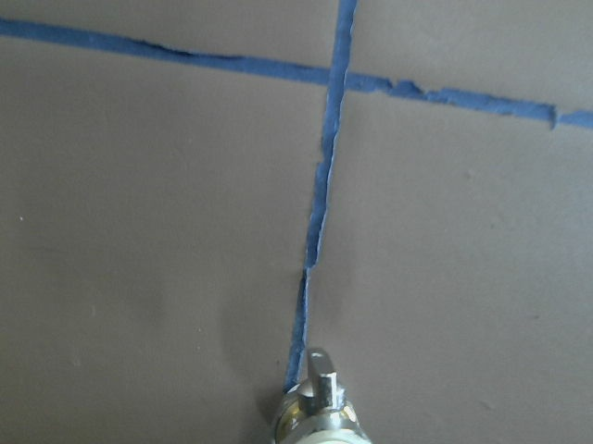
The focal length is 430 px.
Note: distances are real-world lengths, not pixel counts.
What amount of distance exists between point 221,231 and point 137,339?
0.237 ft

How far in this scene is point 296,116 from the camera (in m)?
0.238

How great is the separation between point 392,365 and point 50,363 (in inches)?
7.14

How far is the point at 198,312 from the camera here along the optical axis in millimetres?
231

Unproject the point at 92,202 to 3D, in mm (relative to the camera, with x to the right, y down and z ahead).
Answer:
(-110, -12, 231)

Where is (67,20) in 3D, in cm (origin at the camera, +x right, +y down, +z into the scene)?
(-12.5, -11.1, 23.4)

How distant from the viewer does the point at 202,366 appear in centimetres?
22.9

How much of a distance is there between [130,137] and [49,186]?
5.0 centimetres

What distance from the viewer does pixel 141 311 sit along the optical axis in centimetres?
22.9

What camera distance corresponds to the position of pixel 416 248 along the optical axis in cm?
23.8

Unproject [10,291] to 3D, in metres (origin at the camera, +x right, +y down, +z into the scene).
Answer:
(-0.151, 0.036, 0.226)

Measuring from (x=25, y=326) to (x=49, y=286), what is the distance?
0.024 meters

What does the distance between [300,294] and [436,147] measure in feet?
0.366

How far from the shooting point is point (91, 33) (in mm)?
234

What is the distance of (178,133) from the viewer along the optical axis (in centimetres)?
23.4

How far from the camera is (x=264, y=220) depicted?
23.5 centimetres

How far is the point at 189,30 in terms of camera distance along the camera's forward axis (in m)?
0.237

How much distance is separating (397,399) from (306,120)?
160mm
